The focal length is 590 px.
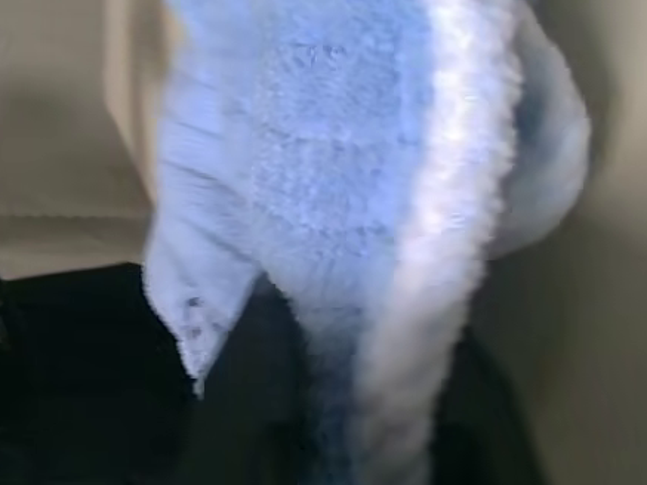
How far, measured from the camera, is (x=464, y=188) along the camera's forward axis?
3.23 inches

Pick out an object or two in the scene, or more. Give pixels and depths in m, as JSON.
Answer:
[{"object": "white-edged towel", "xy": [329, 178], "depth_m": 0.093}]

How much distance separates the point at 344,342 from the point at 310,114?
0.120 feet

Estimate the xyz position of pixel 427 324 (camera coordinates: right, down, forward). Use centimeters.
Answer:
(1.5, 1.2, 8.5)

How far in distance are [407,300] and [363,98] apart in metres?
0.031

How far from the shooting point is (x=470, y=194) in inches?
3.23

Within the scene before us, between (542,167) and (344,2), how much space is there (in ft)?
0.136

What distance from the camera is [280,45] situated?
94 mm

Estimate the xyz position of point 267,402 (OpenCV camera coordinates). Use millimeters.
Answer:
(-8, 23, 84)

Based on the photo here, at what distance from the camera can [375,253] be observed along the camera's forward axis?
3.50 inches

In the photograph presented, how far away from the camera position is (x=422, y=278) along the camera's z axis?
0.278 feet

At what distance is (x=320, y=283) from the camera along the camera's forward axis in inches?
3.69

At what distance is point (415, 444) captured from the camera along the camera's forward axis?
0.089 meters

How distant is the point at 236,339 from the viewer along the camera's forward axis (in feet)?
0.313

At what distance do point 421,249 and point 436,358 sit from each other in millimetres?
16
